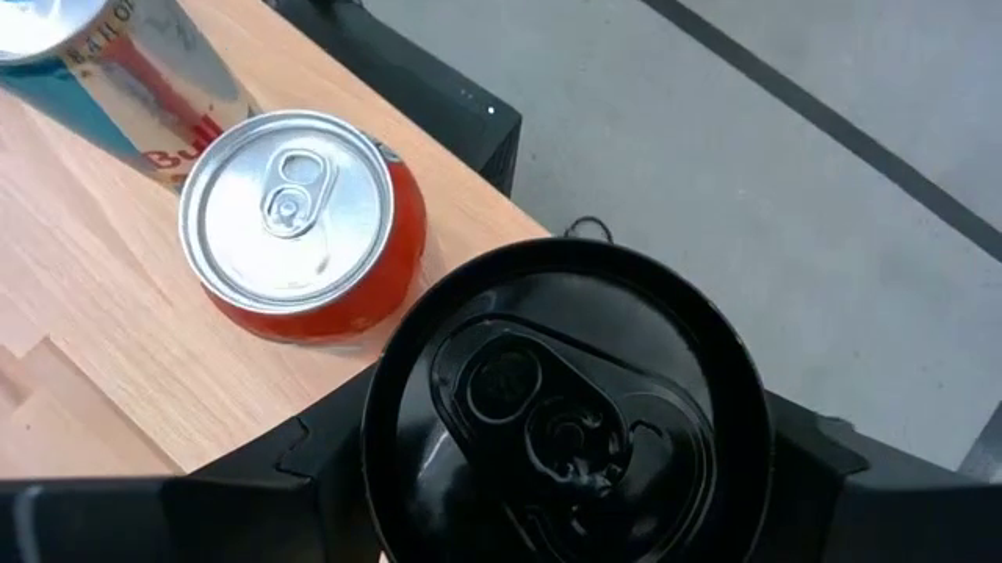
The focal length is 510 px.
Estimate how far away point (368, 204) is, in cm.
13.2
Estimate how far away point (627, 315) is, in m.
0.079
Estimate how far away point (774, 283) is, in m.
1.315
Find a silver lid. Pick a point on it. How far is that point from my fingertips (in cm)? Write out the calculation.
Where the fingertips would meet: at (546, 372), depth ≈ 10.9 cm
Silver lid: at (287, 196), depth ≈ 13.2 cm
Forward = object depth − fingertip depth = 13.2 − 10.9 = 2.3 cm
Right of the fingertips ≈ -6.5 cm
Down from the fingertips ≈ -4.2 cm
Distance = √(forward² + right² + down²) = √(2.3² + (-6.5)² + (-4.2)²) = 8.1 cm
